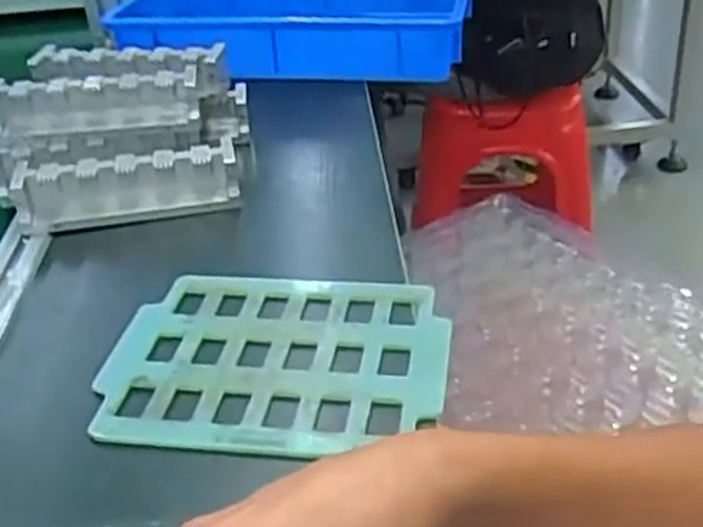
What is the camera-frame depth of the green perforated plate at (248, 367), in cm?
56.5
